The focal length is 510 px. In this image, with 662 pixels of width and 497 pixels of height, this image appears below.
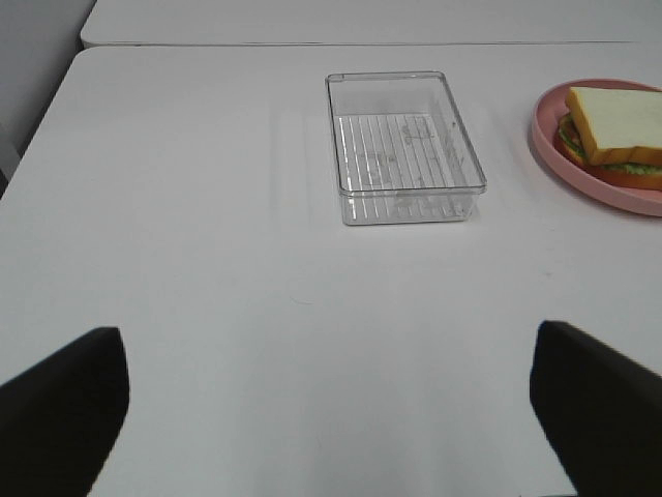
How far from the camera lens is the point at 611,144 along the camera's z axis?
496 millimetres

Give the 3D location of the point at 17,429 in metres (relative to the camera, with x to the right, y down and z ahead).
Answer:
(-0.049, 0.032, 0.080)

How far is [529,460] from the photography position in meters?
0.341

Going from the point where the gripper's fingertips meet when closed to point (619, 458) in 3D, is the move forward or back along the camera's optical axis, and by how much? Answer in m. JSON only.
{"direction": "back", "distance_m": 0.030}

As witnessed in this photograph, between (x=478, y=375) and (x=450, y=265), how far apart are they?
10.4 cm

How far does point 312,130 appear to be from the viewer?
57.5 cm

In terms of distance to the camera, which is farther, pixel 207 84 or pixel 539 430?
pixel 207 84

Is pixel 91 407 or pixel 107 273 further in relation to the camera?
pixel 107 273

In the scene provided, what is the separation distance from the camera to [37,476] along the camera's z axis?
0.086m

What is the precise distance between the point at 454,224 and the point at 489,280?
68 mm

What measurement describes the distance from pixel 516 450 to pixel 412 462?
0.235ft

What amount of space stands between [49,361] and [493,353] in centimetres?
35.4

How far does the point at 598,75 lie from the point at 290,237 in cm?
47.4

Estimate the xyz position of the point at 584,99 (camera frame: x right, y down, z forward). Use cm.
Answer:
(26.8, -13.2, 54.0)

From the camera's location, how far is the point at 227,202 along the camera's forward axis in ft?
1.629

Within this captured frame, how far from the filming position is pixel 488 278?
445 mm

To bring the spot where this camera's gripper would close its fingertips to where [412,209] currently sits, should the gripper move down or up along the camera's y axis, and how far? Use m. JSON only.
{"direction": "up", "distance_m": 0.047}

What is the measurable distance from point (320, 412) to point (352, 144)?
30.3 centimetres

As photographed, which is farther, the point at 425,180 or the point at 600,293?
the point at 425,180

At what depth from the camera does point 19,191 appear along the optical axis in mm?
499

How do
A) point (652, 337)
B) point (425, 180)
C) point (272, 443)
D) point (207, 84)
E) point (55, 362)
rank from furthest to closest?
point (207, 84), point (425, 180), point (652, 337), point (272, 443), point (55, 362)

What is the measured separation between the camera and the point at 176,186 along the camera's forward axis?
1.668 ft

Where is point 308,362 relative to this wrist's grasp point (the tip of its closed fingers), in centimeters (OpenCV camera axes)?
(-1.5, 7.2, 26.5)

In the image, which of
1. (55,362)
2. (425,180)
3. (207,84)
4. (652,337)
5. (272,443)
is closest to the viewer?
(55,362)

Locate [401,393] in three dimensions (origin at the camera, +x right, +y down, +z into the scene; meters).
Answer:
(0.053, 0.122, 0.371)

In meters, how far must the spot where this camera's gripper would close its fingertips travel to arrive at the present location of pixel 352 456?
0.251

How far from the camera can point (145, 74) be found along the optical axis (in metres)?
0.640
